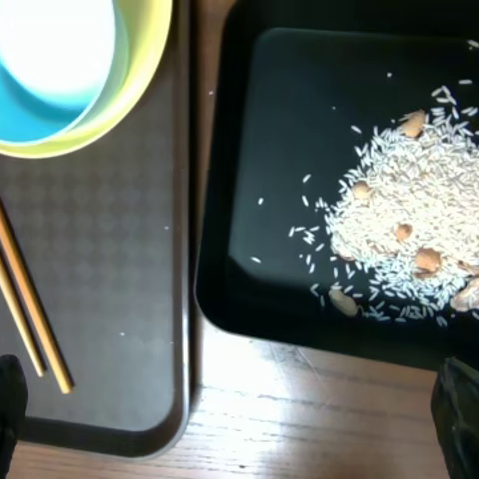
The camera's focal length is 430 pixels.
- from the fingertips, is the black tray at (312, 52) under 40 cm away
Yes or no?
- Yes.
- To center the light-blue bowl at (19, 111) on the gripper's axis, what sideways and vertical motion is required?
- 13.5 cm to the left, 3.0 cm up.
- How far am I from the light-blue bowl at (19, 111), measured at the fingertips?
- About 25.7 cm.
